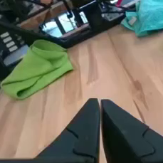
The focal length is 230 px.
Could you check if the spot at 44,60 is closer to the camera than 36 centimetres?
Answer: no
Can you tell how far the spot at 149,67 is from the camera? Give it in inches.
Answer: I'd estimate 17 inches.
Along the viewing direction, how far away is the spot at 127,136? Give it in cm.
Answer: Close to 7 centimetres.
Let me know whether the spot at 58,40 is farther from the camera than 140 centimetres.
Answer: no
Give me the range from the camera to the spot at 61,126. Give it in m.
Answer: Roughly 0.42 metres from the viewpoint.
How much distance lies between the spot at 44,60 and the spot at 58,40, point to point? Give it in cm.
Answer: Looks like 12 centimetres.
